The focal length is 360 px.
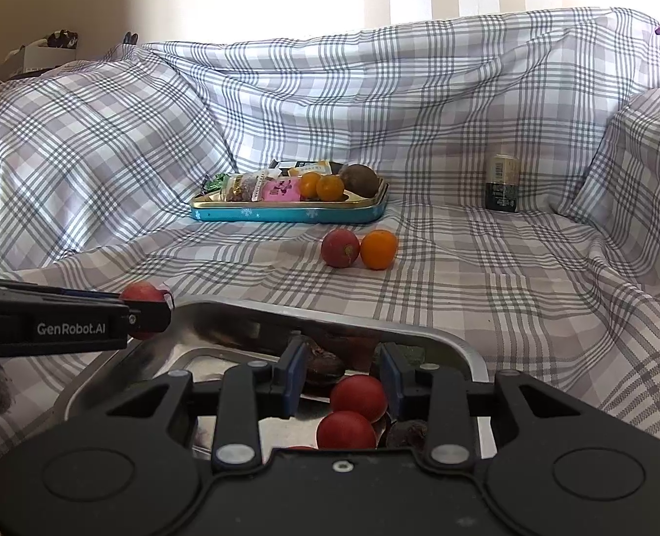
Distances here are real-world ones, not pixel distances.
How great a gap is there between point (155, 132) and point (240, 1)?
0.35 m

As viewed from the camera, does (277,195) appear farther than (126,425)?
Yes

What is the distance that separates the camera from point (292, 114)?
0.62m

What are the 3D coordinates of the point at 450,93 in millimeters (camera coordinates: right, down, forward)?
(197, -288, 533)

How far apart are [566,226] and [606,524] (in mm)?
523

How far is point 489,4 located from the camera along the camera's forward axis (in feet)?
1.64

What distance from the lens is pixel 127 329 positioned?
137 millimetres

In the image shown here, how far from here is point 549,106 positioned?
0.48m

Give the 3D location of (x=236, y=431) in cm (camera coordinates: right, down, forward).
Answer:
(-1.8, 3.2, 6.4)

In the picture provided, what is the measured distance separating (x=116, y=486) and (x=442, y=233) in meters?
0.46

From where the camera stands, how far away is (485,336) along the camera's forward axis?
258 mm

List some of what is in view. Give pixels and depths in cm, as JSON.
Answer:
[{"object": "red fruit", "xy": [139, 293], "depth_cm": 18.4}, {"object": "metal tray", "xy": [336, 321], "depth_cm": 26.5}]

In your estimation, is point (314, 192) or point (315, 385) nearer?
point (315, 385)

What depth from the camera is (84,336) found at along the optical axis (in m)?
0.11

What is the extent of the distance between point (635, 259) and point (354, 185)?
1.314ft

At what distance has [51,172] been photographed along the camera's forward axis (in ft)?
1.32

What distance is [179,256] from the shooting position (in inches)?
16.13

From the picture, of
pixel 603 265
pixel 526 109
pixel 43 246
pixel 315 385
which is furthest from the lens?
pixel 526 109
